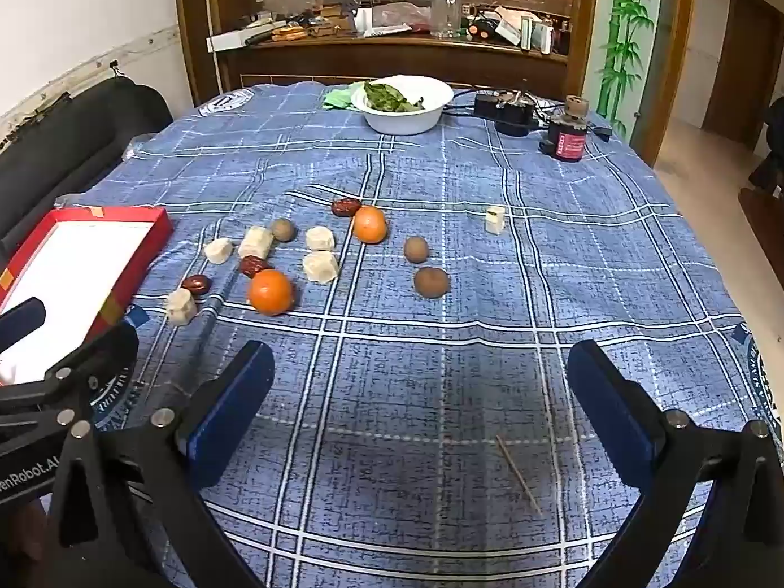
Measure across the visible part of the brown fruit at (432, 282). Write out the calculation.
Actual size ≈ 2.5 cm
Opposite edges: (413, 282), (449, 282)
Apparent size = 449 − 413 = 36 px
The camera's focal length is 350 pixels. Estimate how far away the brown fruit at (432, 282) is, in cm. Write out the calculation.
Distance = focal length × actual size ÷ apparent size = 350 × 2.5 ÷ 36 = 24.3 cm
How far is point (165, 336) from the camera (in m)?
0.206
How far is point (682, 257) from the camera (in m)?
0.264
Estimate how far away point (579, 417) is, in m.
0.173
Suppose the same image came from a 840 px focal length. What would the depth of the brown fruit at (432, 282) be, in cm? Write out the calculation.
Distance = focal length × actual size ÷ apparent size = 840 × 2.5 ÷ 36 = 58.3 cm
